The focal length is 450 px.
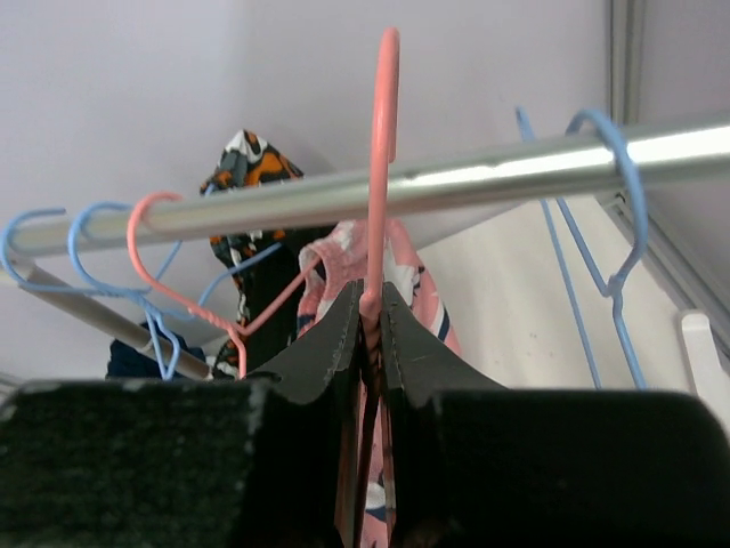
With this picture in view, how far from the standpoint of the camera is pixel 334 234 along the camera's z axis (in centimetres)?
38.3

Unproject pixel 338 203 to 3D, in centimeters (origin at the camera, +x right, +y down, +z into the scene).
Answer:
(-0.9, -2.7, 17.9)

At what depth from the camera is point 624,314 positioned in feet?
1.999

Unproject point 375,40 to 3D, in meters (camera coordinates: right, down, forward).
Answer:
(0.018, -0.260, 0.497)

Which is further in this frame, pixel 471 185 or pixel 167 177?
pixel 167 177

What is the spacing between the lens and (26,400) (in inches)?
1.49

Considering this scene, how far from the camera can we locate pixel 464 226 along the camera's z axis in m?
0.794

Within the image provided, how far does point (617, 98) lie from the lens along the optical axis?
1.898ft

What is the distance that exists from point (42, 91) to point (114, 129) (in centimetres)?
7.1

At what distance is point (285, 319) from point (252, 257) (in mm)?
70

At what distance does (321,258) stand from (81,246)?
0.169 metres

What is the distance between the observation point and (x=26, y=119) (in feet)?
1.545

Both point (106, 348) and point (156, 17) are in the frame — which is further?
point (106, 348)

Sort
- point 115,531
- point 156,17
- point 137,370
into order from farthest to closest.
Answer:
point 137,370 > point 156,17 > point 115,531

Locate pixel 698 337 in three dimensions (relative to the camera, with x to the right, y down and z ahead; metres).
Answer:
(0.431, 0.087, 0.536)

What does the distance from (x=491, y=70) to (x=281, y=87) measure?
268mm

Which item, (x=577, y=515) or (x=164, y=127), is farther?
(x=164, y=127)

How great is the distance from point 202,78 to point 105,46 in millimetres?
93

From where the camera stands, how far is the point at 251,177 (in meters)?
0.460

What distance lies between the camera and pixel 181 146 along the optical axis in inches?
20.95

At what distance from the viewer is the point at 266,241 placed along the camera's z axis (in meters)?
0.434

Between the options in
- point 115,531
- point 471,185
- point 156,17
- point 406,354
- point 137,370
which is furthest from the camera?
point 137,370

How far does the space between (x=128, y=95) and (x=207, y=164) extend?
115mm
